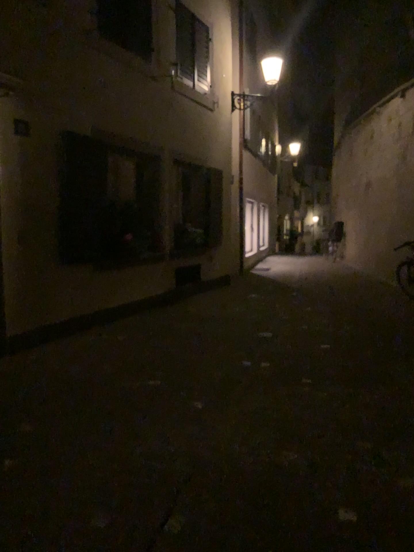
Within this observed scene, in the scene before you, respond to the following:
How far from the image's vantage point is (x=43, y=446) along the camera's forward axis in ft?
9.82

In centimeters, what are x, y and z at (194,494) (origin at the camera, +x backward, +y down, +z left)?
(-258, 124, 7)

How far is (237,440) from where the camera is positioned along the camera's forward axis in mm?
3170

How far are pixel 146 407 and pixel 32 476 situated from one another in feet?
3.65

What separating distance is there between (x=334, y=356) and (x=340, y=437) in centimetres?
185

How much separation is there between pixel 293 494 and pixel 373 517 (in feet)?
1.38

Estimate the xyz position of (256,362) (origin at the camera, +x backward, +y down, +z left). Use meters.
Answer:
(-4.84, 0.96, -0.53)

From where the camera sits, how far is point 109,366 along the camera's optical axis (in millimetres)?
4449

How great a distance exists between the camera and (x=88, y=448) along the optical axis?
9.82 feet

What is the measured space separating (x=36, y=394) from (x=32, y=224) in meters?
1.98

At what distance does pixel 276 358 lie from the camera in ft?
16.3

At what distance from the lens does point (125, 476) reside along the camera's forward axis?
8.91ft

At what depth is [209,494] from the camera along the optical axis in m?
2.58

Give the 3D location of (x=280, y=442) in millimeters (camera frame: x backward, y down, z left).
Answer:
(-3121, 1156, -498)

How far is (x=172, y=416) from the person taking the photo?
138 inches

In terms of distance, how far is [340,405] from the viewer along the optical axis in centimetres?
367

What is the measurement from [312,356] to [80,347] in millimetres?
2483
